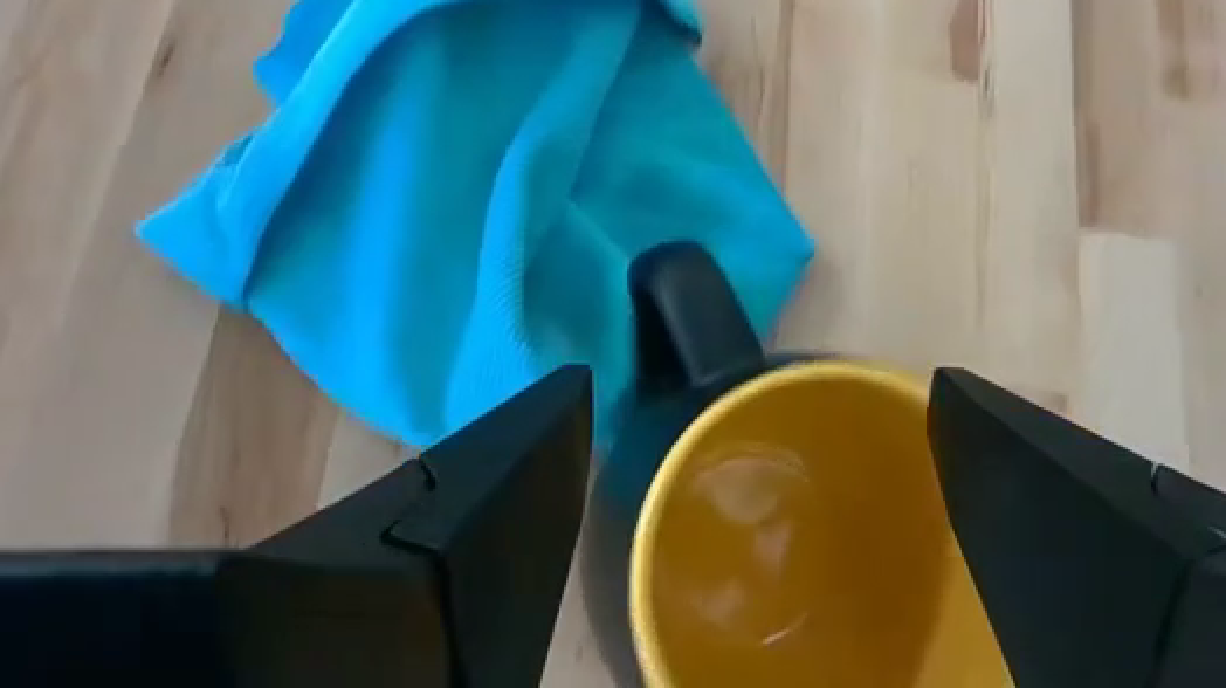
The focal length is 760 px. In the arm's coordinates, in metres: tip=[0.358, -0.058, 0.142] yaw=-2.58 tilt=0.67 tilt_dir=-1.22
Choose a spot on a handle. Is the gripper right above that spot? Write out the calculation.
Handle: at (693, 328)
Spot straight below the gripper: (716, 438)
Gap right in the picture ≈ -0.003 m
Gap up in the picture ≈ 0.028 m
Picture right, in the arm's axes = (cos(yaw), sin(yaw)) = (cos(-2.58), sin(-2.58)) = (-0.846, -0.533)
Picture up, in the arm's axes = (-sin(yaw), cos(yaw)) = (0.533, -0.846)
Move = gap right * picture right + gap up * picture up = -0.003 * (-0.846, -0.533) + 0.028 * (0.533, -0.846) = (0.017, -0.022) m
New position = tip + move = (0.358, -0.058) + (0.017, -0.022) = (0.375, -0.080) m
Length of the move = sqrt(0.017^2 + (-0.022)^2) = 0.028 m
Lined up (within 0.02 m)? 0.028 >= 0.02, so no
